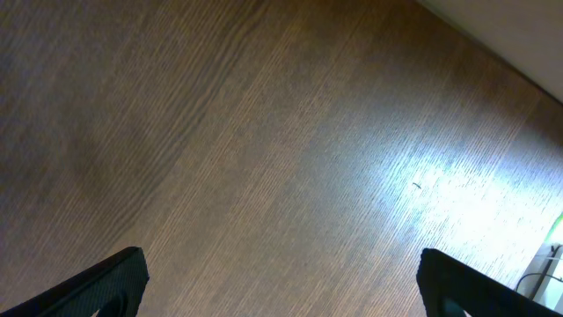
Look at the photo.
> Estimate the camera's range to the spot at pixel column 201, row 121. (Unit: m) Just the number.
0.273
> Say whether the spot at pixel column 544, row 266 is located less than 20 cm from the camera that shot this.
no
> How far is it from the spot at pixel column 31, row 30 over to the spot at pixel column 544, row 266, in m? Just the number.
0.563
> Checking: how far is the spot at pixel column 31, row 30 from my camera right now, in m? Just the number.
0.258
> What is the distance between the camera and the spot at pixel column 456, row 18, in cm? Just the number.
26.1
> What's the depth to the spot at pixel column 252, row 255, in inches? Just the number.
11.1
